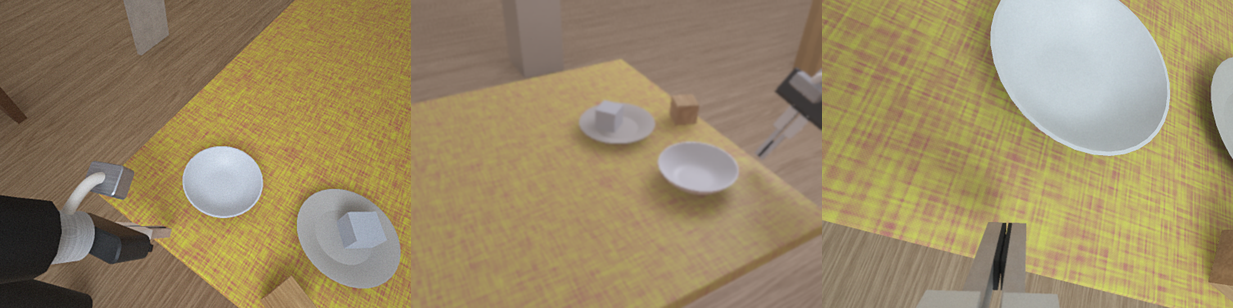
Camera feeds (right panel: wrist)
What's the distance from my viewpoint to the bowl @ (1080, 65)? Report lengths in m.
It's roughly 0.25 m from the lens.
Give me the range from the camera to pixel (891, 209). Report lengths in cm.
I'd estimate 17 cm.
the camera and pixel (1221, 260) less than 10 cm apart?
Nope.
